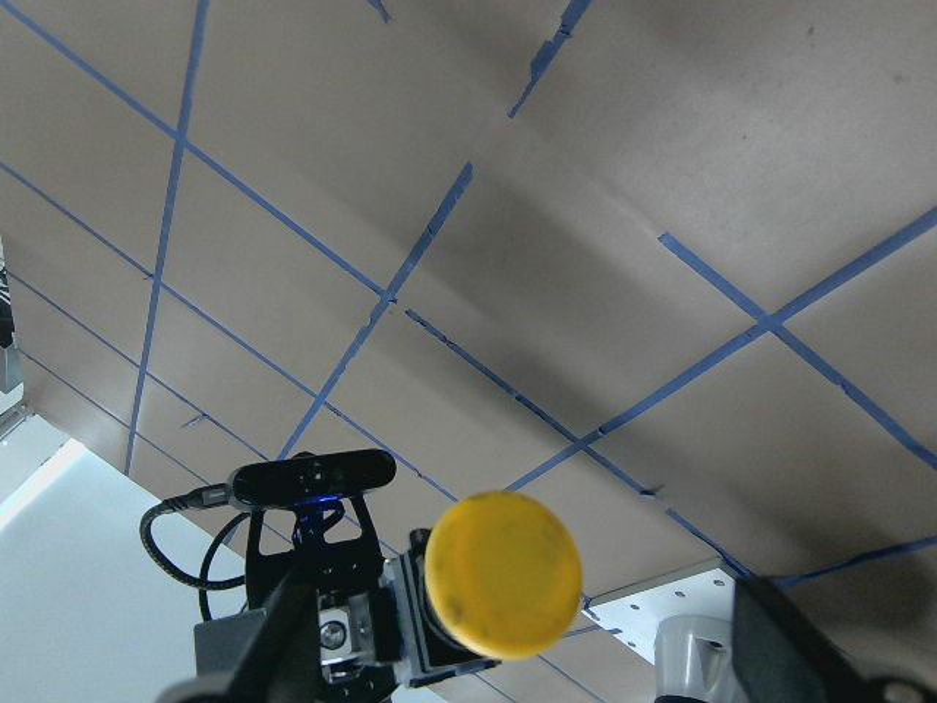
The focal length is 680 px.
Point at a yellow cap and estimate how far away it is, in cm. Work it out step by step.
Position in the image: (502, 560)
Opposite edges: (502, 492), (502, 658)
Size in pixels = 658 - 492 = 166 px
Real size ≈ 3.9 cm
Depth = focal length * real size / size in pixels = 680 * 3.9 / 166 = 16.0 cm
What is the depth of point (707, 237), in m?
0.472
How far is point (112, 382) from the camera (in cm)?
108.3
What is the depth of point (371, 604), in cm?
26.7
